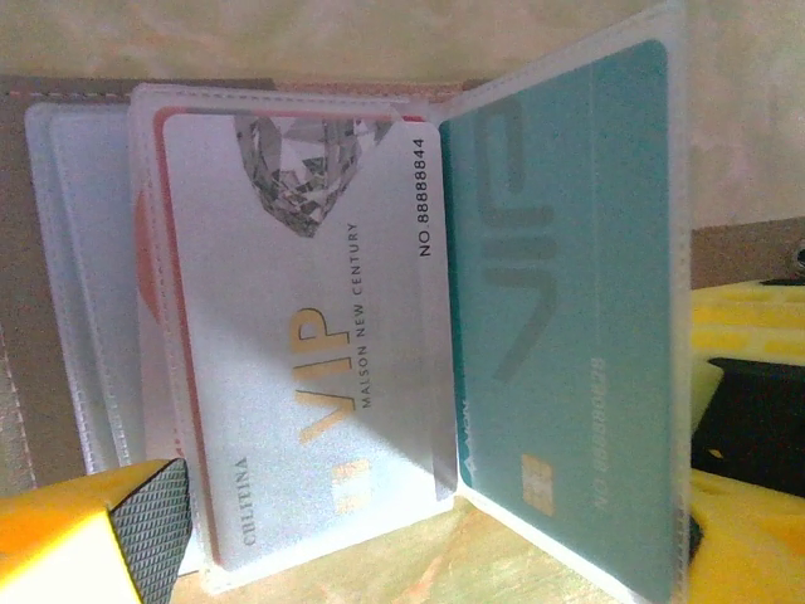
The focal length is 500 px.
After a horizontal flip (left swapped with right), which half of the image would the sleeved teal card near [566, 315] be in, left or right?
Left.
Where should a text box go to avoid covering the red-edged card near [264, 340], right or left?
Right.
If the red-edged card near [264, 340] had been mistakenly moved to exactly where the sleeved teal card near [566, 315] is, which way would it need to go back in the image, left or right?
Left.
